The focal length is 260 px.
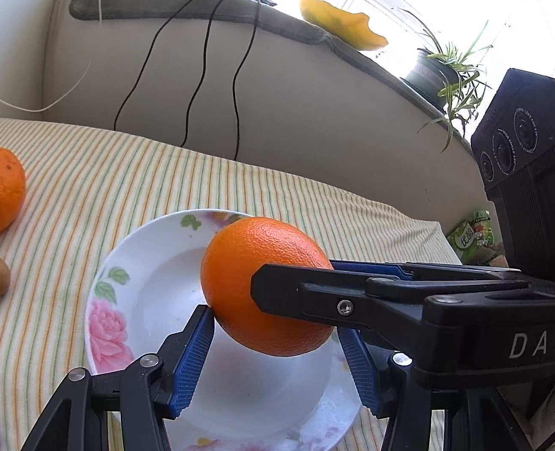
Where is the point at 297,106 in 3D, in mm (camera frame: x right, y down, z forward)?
(34, -205, 417)

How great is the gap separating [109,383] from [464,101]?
0.542 metres

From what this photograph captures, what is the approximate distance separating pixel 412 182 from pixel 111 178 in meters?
0.625

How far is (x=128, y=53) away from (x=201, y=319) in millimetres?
410

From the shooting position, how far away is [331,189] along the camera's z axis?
0.362m

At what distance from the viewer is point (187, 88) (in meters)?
0.353

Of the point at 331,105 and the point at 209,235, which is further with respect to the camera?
the point at 331,105

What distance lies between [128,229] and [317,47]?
37.6cm

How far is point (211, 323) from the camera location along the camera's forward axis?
10.6cm

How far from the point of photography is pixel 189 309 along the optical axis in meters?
0.159

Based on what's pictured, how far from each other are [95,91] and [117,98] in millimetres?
46

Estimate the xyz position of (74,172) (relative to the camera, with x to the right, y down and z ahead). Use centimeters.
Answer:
(-19.1, -5.3, 18.8)

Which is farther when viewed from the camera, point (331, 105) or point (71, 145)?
point (331, 105)

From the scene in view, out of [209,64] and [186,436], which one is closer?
[186,436]

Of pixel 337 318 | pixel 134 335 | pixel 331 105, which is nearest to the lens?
pixel 337 318

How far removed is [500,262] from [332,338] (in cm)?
83.2

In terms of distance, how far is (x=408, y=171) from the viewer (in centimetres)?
55.9

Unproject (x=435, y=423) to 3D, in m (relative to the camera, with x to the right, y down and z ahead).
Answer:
(0.157, 0.192, 0.165)

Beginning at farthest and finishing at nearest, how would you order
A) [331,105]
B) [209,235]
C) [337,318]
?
[331,105] > [209,235] > [337,318]

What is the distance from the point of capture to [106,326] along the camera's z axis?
0.106 meters

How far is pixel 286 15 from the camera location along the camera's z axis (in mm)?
306

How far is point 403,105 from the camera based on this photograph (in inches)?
17.05

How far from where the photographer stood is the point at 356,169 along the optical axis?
535 millimetres
